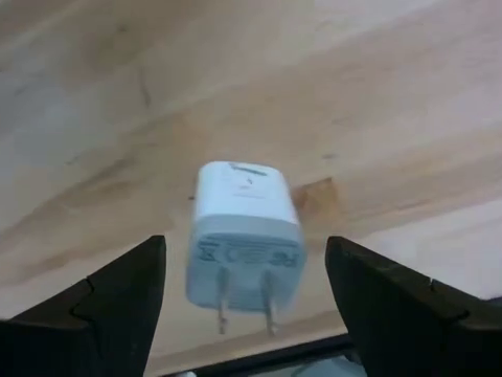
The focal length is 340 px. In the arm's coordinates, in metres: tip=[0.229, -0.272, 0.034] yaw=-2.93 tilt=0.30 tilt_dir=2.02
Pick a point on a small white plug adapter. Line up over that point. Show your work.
Small white plug adapter: at (244, 236)
Where the gripper would land: (248, 250)
Offset right in the image: about -0.003 m
Offset up in the image: about 0.018 m
Image right, in the arm's axes = (cos(yaw), sin(yaw)) = (cos(-2.93), sin(-2.93)) = (-0.978, -0.210)
Image up, in the arm's axes = (-sin(yaw), cos(yaw)) = (0.210, -0.978)
Move = offset right * image right + offset up * image up = -0.003 * (-0.978, -0.210) + 0.018 * (0.210, -0.978) = (0.007, -0.017) m
Goal = tip + move = (0.229, -0.272) + (0.007, -0.017) = (0.236, -0.289) m
Length of the move = sqrt(0.007^2 + (-0.017)^2) = 0.018 m
Lined up before the move (within 0.02 m)? 0.018 < 0.02, so yes
